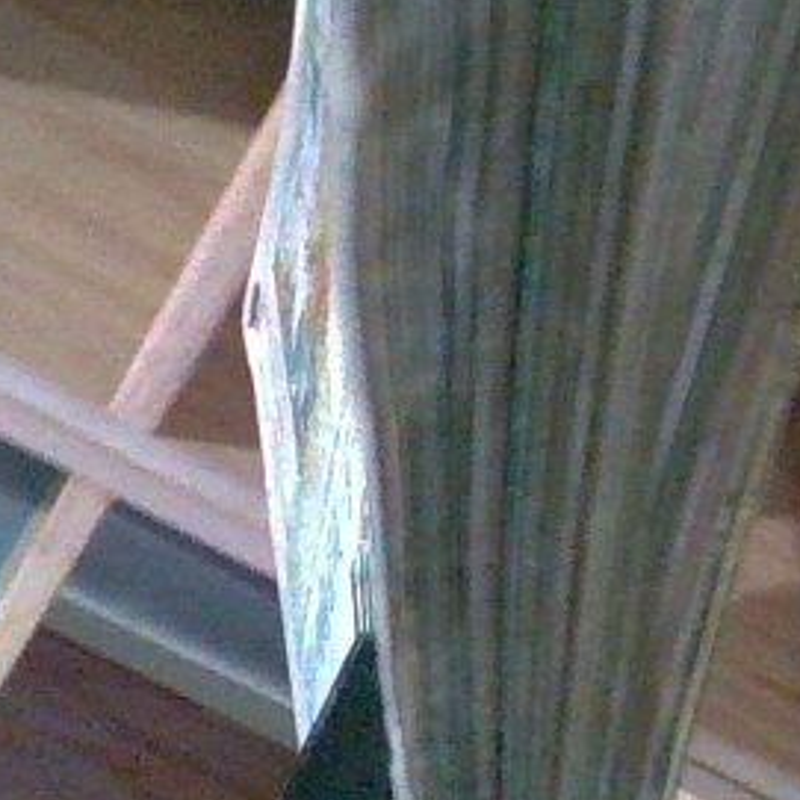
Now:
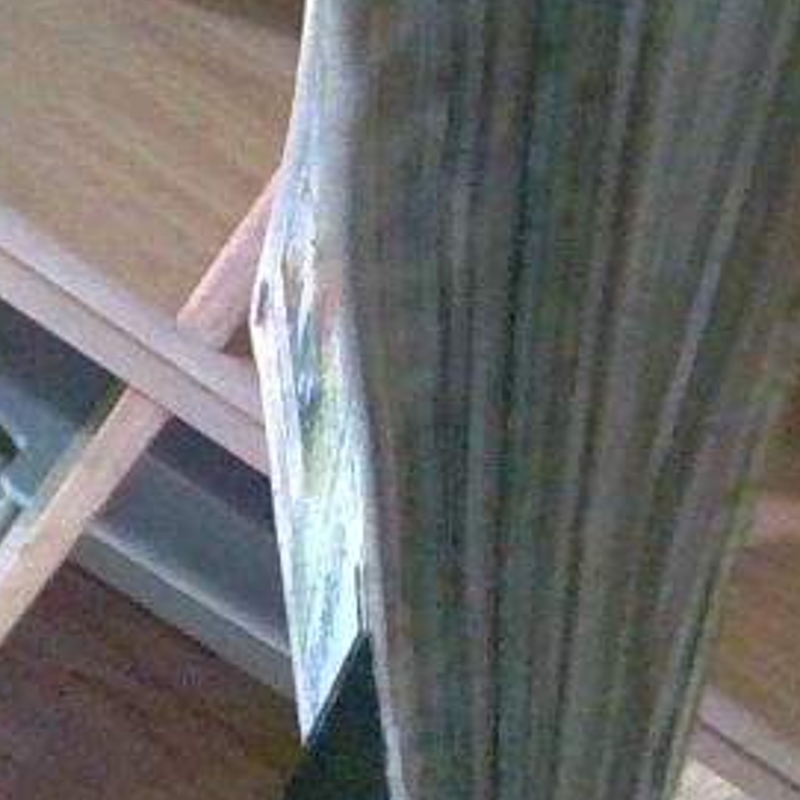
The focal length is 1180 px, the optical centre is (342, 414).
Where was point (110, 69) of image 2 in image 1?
[26, 170]
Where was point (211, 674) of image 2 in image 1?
[194, 726]
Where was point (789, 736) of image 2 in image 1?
[733, 741]
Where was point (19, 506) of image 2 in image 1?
out of view
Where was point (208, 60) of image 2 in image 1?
[120, 150]
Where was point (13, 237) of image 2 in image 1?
out of view
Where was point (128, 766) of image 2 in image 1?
out of view
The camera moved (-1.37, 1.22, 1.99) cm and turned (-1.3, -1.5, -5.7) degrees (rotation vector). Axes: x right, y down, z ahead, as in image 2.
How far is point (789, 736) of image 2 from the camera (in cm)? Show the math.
In image 1: (733, 741)
Lens distortion: small
Corrected for the turn = (733, 741) rotated by (1.3, 1.5, 5.7) degrees = (732, 754)
Parallax in x = 732 − 789 = -57 px
Pixels from centre = 732 − 342 = 390 px
Depth = (focal length × move right − pixels from centre × move ahead) / parallax = (1180 × (-1.37) − 390 × 1.99) / (-57) = (-1616.6 − 776.1) / (-57) = -2392.7 / (-57) = 42.0 cm
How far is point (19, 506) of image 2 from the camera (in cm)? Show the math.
In image 1: out of view, so can't triangulate
Depth by eye ≈ 58.3 cm
